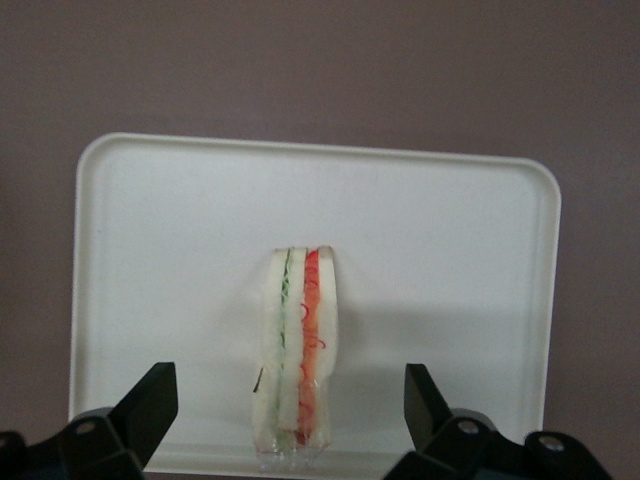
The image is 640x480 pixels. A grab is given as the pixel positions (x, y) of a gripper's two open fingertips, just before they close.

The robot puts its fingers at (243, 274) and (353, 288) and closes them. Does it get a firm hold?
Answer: No

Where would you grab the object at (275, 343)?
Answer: [[250, 341], [349, 347]]

